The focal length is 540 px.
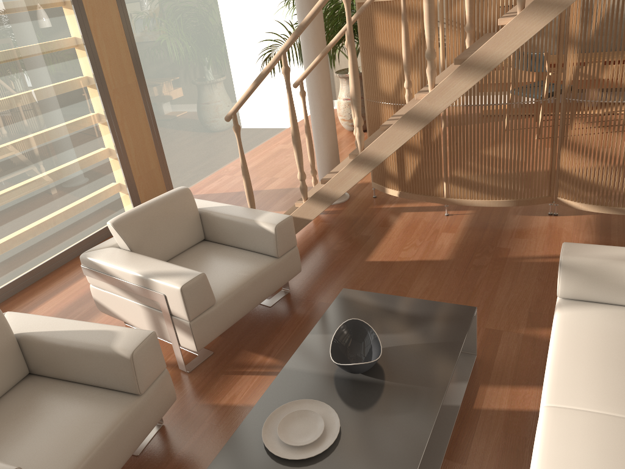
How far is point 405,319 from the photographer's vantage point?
2579 mm

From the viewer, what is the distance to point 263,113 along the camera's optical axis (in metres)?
6.82

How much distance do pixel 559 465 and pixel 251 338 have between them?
6.04ft

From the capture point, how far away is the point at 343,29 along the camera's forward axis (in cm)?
378

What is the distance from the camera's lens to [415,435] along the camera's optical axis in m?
1.94

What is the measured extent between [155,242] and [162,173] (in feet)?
7.38

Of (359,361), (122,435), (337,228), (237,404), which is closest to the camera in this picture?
(122,435)

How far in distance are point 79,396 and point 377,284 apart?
1880 millimetres

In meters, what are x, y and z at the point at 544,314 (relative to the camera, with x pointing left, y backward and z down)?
(-1.27, -2.95, 0.44)

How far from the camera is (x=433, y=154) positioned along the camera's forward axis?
13.4ft

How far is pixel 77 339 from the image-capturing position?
229 cm

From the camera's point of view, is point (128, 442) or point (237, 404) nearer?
point (128, 442)

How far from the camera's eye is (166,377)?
7.77ft

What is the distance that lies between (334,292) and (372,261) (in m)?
0.45

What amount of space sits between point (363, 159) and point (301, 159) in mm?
419

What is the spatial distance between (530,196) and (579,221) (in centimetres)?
55

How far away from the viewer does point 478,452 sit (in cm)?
220

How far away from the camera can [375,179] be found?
4.64 meters

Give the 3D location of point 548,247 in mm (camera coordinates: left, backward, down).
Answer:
(-1568, -3598, 83)

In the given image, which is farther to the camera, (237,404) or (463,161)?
(463,161)

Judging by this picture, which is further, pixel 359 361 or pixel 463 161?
pixel 463 161

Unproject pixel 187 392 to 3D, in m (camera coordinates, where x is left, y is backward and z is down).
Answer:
(0.64, -2.77, 0.81)

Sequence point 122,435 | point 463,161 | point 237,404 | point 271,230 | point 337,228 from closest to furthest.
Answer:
point 122,435, point 237,404, point 271,230, point 463,161, point 337,228
